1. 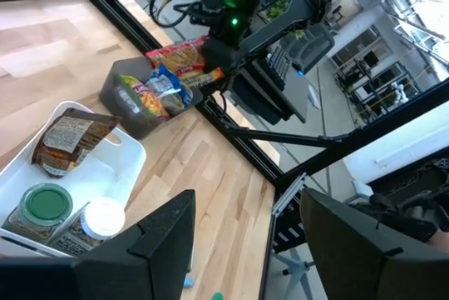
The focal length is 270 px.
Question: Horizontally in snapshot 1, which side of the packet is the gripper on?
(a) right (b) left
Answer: (a) right

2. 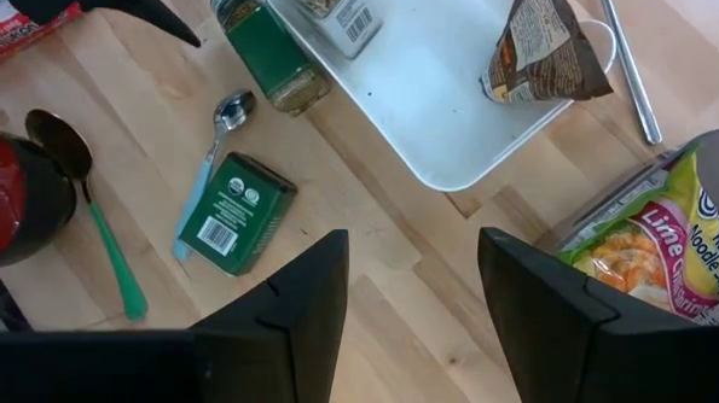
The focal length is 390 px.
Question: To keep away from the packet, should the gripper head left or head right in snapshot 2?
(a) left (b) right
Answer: (a) left

